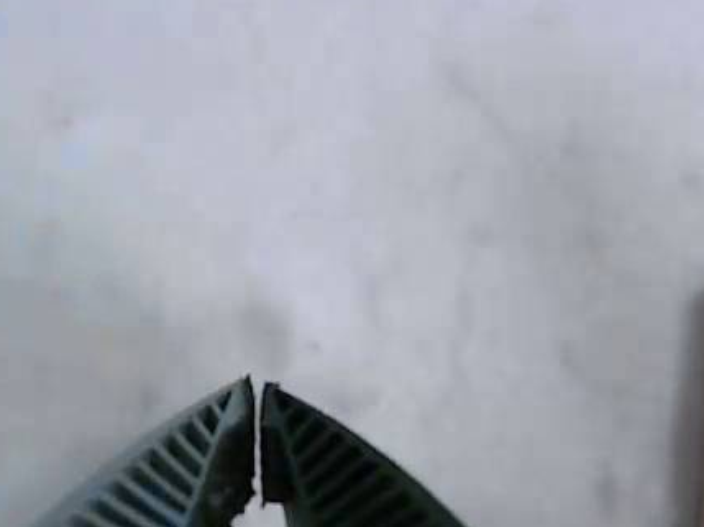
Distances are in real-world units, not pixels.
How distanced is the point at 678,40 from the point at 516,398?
7.8 centimetres

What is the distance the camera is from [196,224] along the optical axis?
136 millimetres

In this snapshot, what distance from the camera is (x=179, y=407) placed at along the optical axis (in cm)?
13.5

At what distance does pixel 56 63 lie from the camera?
0.437ft

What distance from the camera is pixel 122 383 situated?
0.13m

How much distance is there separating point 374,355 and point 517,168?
0.149 feet

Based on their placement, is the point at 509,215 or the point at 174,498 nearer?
the point at 174,498

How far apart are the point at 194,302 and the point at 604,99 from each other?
8.9 centimetres

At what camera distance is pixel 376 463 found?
10.5 centimetres

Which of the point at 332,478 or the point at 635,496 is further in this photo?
the point at 635,496

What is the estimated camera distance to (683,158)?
0.15 metres

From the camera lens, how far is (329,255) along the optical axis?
140 mm

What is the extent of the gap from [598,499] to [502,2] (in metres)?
0.10

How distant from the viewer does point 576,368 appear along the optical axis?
147mm

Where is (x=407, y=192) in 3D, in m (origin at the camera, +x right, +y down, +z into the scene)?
(0.011, -0.013, 0.142)

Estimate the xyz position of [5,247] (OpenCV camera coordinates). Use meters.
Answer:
(-0.063, -0.003, 0.131)

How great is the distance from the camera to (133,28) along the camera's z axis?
0.14 meters

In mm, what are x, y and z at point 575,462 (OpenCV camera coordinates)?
(43, 38, 146)

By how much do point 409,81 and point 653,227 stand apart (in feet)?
0.18

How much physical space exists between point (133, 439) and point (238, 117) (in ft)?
0.21
